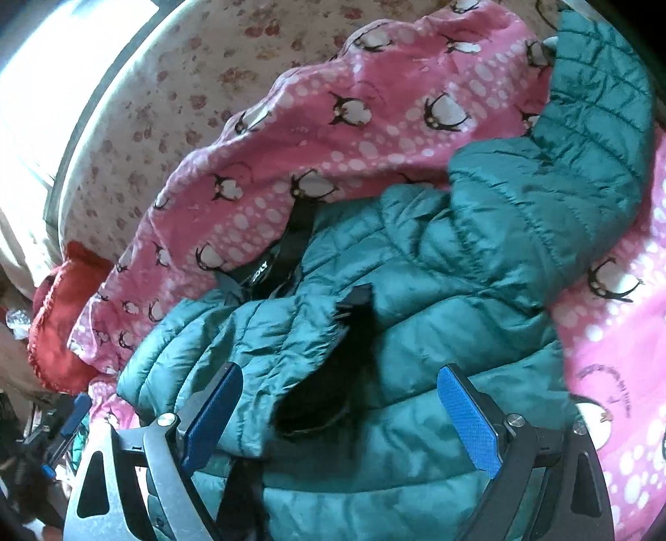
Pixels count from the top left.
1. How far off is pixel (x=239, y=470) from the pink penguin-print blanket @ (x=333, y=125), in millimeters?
350 mm
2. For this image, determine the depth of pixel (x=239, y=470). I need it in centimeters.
15 cm
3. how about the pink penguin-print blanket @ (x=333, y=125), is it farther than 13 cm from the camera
Yes
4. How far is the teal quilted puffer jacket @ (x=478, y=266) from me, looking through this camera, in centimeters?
13 cm
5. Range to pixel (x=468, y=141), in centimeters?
22 cm
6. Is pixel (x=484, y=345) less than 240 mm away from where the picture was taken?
Yes
